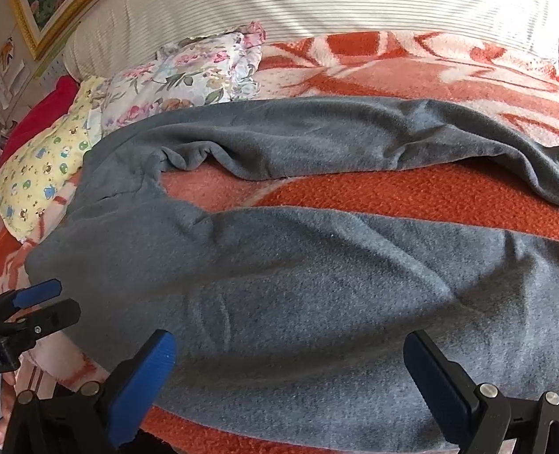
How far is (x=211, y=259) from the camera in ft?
0.810

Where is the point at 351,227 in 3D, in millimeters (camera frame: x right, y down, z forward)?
(48, 0, 179)

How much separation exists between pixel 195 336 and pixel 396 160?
22.9cm

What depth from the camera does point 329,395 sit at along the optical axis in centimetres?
11.7

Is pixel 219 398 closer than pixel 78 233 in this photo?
Yes

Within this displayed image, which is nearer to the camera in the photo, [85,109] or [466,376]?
[466,376]

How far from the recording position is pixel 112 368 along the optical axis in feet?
0.634

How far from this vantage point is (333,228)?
181mm

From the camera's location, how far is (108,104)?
1.756ft

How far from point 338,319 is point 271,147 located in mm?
202

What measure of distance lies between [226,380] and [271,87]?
50.5cm

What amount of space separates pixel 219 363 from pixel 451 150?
0.839ft

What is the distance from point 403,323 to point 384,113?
23.6 centimetres

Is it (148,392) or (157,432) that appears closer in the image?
(148,392)

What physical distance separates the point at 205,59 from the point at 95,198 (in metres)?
0.358

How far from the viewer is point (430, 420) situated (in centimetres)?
9.8

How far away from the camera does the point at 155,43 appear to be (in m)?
0.542

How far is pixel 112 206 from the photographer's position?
0.377 metres

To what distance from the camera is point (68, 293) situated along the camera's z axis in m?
0.290

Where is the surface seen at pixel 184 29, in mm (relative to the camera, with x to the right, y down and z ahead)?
(-239, -498, 517)

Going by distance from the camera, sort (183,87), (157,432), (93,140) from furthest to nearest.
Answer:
(93,140) → (183,87) → (157,432)

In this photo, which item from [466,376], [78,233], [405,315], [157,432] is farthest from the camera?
[78,233]

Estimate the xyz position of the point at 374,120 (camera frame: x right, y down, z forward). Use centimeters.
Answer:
(10.8, -12.5, 28.4)
